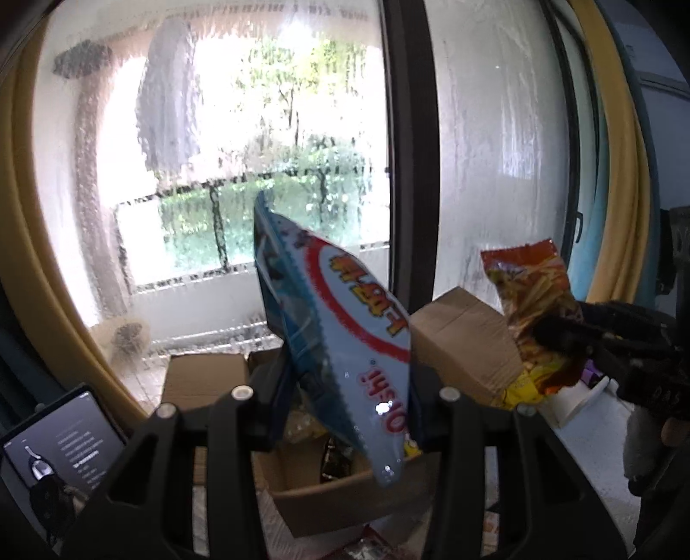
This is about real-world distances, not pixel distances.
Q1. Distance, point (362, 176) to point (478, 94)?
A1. 33.6 centimeters

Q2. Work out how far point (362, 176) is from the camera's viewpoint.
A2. 43.0 centimeters

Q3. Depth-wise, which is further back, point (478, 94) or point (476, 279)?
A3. point (476, 279)

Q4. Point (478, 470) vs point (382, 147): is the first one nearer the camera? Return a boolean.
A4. true

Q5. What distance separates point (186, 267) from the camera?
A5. 38.7 centimeters

